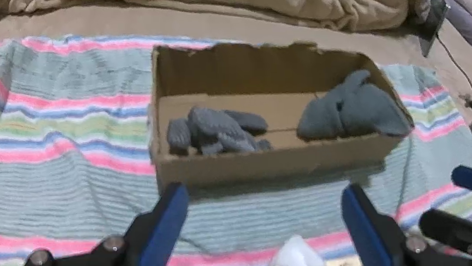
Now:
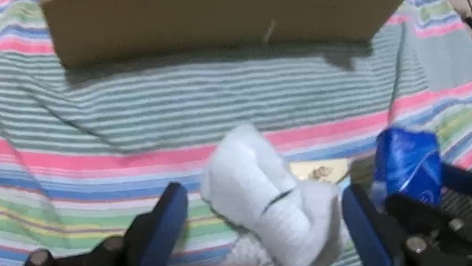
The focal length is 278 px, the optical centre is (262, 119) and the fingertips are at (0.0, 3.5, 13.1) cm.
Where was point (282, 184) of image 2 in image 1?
out of view
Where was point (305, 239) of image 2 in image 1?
out of view
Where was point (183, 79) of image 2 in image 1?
[253, 205]
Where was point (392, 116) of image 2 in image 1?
[398, 218]
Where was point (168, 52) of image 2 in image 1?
[241, 184]
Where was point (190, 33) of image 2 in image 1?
[259, 174]
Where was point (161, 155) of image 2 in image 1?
[238, 256]
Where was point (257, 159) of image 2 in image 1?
[304, 260]
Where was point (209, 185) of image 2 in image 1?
out of view
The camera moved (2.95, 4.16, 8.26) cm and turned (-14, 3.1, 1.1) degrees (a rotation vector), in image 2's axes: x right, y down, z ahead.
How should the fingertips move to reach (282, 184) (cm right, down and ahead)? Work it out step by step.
Match in image 1: out of view, so can't triangulate
Depth ≈ 13.9 cm
Right of the camera = (x - centre x) · depth / focal length = (282 - 262) · 13.9 / 278 = 1.0 cm
Down from the camera = (y - centre y) · depth / focal length = (184 - 119) · 13.9 / 278 = 3.2 cm
Offset = (right, down, depth) - fingertips = (1.0, 3.2, 13.9) - (0.0, 3.5, 13.1) = (1.0, -0.3, 0.8) cm
Is that point where the fingertips would close? maybe
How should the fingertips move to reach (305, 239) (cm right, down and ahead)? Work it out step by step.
Match in image 1: out of view, so can't triangulate
Depth ≈ 12.0 cm
Right of the camera ≈ 2.0 cm
Down from the camera ≈ 5.6 cm
Offset = (right, down, depth) - fingertips = (2.0, 5.6, 12.0) - (0.0, 3.5, 13.1) = (2.0, 2.1, -1.1) cm
Is that point where the fingertips would close? maybe
